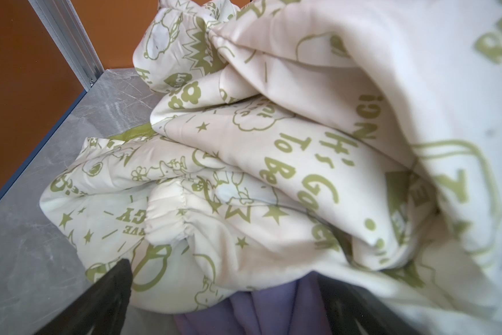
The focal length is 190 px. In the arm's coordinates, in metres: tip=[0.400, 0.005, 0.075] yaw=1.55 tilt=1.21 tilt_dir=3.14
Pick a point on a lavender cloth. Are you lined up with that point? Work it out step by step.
Lavender cloth: at (286, 309)
Where the gripper would land, going straight down: (226, 274)
Gap right in the image ≈ 0.030 m
Gap up in the image ≈ -0.012 m
Image right, in the arm's axes = (cos(yaw), sin(yaw)) = (cos(1.55), sin(1.55)) = (0.021, 1.000)
Image up, in the arm's axes = (-sin(yaw), cos(yaw)) = (-1.000, 0.021)
Move = gap right · image right + gap up · image up = 0.030 · (0.021, 1.000) + (-0.012) · (-1.000, 0.021) = (0.013, 0.030) m
New position = tip + move = (0.400, 0.005) + (0.013, 0.030) = (0.413, 0.035) m
Distance to move = √(0.013² + 0.030²) = 0.033 m
Lined up (within 0.02 m)? 0.033 ≥ 0.02, so no
